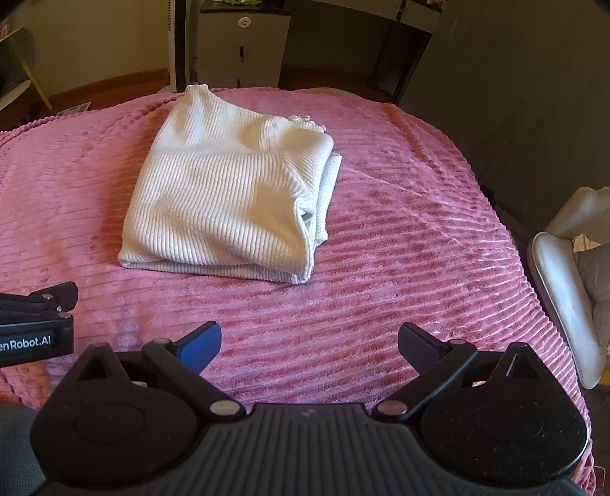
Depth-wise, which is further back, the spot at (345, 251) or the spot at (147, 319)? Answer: spot at (345, 251)
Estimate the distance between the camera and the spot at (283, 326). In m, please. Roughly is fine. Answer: 0.24
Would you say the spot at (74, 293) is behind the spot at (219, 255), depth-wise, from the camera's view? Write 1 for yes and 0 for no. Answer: 0
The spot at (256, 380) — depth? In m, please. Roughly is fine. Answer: 0.21
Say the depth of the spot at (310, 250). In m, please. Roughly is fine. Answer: 0.21
